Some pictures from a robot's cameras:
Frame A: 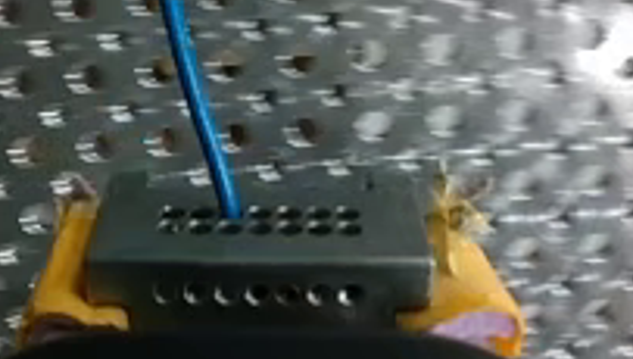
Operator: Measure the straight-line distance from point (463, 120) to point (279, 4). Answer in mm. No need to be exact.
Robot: Just about 65 mm.
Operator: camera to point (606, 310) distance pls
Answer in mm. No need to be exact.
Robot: About 293 mm.
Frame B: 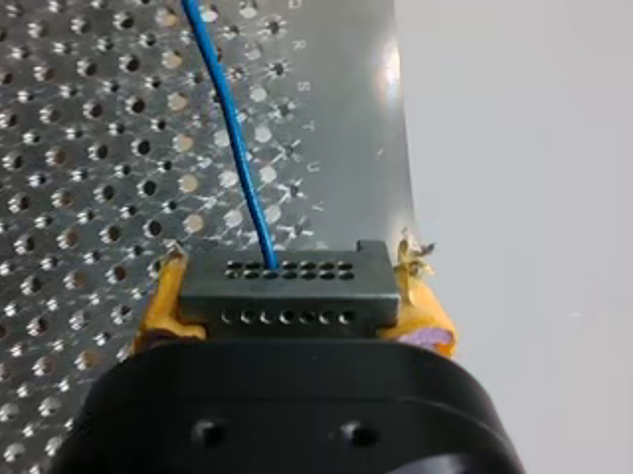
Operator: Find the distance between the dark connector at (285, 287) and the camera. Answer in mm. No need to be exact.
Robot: I'd estimate 118 mm.
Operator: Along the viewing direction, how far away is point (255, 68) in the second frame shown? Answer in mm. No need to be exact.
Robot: Depth: 309 mm.
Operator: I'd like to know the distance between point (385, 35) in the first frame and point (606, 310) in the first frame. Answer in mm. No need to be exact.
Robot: 109 mm
